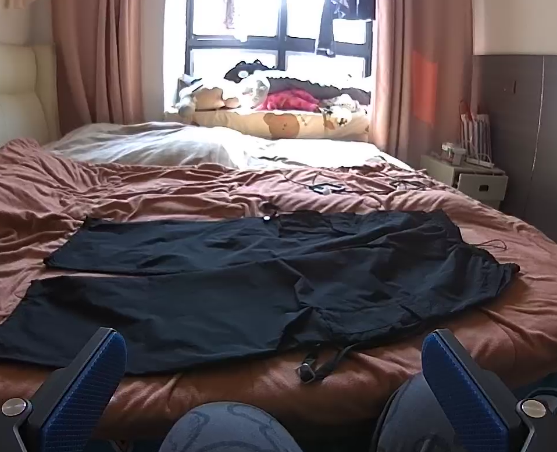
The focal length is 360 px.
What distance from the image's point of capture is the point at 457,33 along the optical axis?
1.848 metres

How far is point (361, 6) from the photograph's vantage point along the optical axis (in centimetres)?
208.2

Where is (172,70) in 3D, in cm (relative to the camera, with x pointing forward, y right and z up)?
(202.8, -66.3, 97.8)

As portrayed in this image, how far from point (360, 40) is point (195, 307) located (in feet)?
9.490

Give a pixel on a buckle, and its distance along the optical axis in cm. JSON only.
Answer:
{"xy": [307, 372], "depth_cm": 38.1}

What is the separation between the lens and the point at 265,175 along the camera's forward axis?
4.052 ft

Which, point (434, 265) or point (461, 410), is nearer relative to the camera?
point (461, 410)

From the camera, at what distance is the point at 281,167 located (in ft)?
4.489

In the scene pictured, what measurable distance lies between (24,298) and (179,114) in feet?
5.111

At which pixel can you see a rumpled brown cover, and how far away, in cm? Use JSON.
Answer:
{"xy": [529, 288], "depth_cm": 55.9}

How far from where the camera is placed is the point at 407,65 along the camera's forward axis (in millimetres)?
1829

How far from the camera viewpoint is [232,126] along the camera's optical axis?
1941 millimetres

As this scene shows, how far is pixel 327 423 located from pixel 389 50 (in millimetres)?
1975

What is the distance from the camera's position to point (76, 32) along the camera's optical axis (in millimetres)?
1535

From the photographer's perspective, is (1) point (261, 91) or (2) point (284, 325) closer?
(2) point (284, 325)

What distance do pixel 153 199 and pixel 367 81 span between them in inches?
73.54

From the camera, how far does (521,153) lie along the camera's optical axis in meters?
1.679

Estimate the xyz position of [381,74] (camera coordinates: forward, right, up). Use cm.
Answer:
(185.0, 59.2, 86.4)

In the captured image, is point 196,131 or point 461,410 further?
point 196,131
